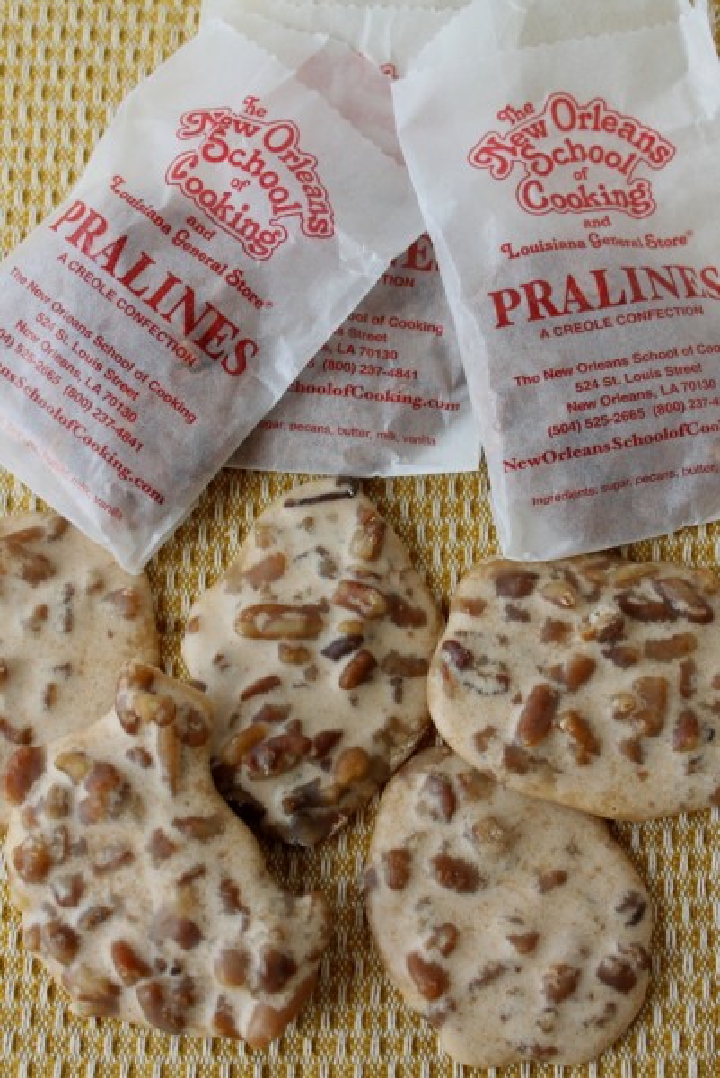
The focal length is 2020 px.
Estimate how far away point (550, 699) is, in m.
0.481
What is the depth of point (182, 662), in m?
0.505
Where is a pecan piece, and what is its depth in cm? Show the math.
Location: (279, 622)
Endpoints: (236, 622), (322, 620)
Size in pixels = sqrt((322 - 236)^2 + (622 - 620)^2) = 86 px
True size: about 2.1 cm
Distance from the camera = focal length * true size / size in pixels = 2020 * 2.1 / 86 = 49.3 cm
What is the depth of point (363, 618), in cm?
49.2
